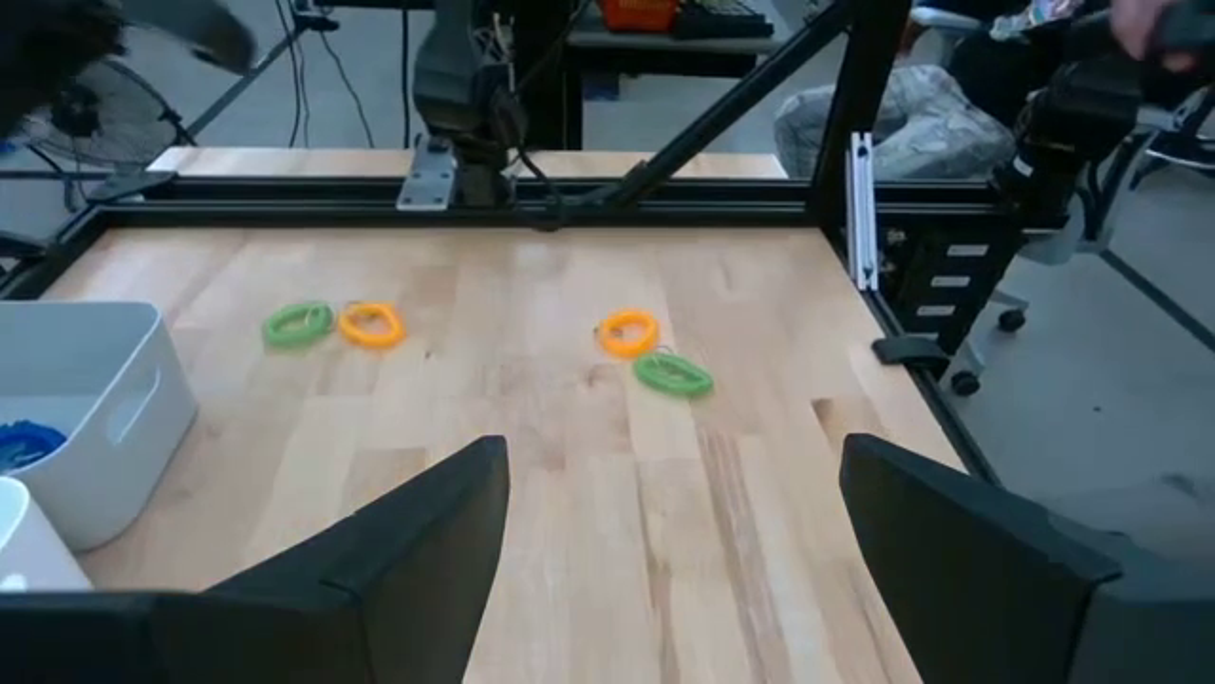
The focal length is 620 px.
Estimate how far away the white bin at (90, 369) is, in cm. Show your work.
Actual size ≈ 15.1 cm
Edge pixels: (98, 303), (98, 544)
Size in the image = 544 − 303 = 241 px
Depth = focal length × actual size ÷ size in the image = 620 × 15.1 ÷ 241 = 38.8 cm
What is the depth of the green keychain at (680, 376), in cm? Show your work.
Actual size ≈ 6.3 cm
Edge pixels: (635, 361), (712, 387)
Size in the image = √((712 − 635)² + (387 − 361)²) = 81 px
Depth = focal length × actual size ÷ size in the image = 620 × 6.3 ÷ 81 = 48.2 cm
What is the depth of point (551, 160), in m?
0.730
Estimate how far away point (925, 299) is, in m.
0.717
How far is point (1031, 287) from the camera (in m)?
2.063
